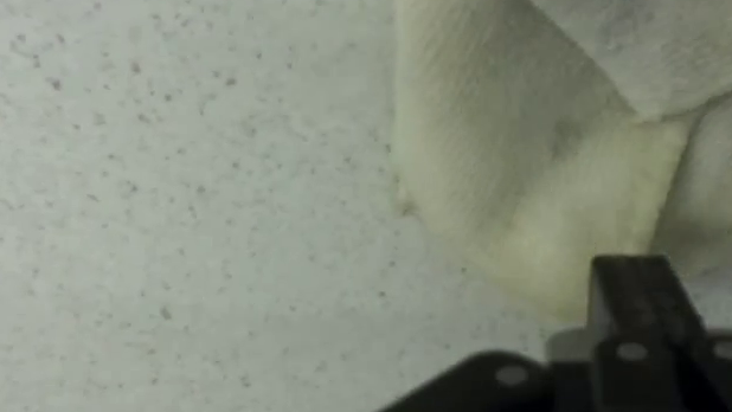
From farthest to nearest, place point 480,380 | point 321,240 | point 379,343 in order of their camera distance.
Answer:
point 379,343
point 321,240
point 480,380

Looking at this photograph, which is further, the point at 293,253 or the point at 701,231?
the point at 293,253

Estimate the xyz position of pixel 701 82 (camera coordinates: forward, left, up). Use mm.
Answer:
(192, -77, 28)

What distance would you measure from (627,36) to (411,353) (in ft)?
0.411

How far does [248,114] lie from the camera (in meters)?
0.224

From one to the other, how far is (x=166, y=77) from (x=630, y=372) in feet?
0.469

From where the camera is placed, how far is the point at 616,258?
0.161 m

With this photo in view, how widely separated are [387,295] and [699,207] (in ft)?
0.304

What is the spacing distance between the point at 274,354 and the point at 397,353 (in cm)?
3.8

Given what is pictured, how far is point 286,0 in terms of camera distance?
8.13 inches

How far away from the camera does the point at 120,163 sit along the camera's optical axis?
23.5 centimetres

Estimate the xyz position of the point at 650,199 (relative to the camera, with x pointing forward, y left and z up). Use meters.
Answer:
(0.209, -0.071, 0.002)

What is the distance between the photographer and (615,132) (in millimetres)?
206

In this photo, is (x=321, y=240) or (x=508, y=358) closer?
(x=508, y=358)

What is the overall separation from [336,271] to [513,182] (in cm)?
6.4

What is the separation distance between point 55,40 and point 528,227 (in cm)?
12.3

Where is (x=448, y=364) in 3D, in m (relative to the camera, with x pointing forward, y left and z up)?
(0.272, -0.026, -0.050)

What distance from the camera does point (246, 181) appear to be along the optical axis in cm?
23.6

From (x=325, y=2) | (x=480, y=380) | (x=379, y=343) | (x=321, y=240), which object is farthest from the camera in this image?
(x=379, y=343)

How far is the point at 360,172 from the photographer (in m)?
0.232

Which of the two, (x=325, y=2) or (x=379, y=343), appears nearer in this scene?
(x=325, y=2)

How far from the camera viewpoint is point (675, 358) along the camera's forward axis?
12.4cm

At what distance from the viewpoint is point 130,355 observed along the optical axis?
274 mm
